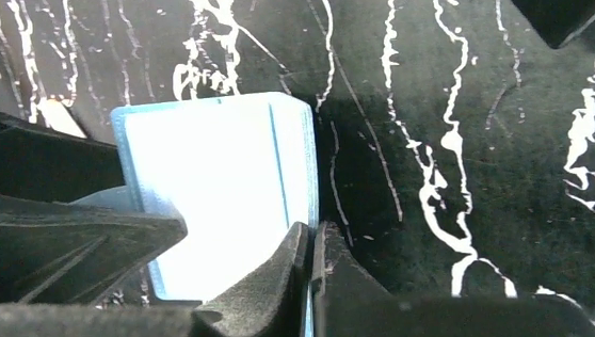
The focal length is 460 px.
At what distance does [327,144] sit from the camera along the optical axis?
19.2 cm

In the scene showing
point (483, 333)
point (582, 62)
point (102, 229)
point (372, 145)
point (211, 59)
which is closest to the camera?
point (483, 333)

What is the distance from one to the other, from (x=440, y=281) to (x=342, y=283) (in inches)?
3.81

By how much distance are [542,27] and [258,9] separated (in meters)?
0.127

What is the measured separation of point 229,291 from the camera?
0.293 ft

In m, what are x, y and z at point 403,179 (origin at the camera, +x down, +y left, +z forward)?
(0.004, -0.040, 0.172)

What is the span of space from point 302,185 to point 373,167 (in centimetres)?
3.2

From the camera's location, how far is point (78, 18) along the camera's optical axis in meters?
0.298

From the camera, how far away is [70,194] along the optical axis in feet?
0.863

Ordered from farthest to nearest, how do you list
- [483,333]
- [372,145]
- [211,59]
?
[211,59]
[372,145]
[483,333]

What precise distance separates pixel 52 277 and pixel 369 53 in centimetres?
15.4

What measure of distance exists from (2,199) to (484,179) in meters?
0.173

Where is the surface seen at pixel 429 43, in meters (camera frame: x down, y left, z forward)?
(-0.042, -0.044, 0.151)

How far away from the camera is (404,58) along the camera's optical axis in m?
0.158

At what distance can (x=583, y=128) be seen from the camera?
126 mm

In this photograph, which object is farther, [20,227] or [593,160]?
[20,227]

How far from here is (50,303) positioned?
201 mm

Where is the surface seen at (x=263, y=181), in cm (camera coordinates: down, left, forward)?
(0.6, 1.4, 20.8)

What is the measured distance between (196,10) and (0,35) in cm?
25.2

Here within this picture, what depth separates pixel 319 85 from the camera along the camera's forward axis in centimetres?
18.6

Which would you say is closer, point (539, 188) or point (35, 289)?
point (539, 188)

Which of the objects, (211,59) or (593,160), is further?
(211,59)

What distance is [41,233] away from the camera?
0.188 m
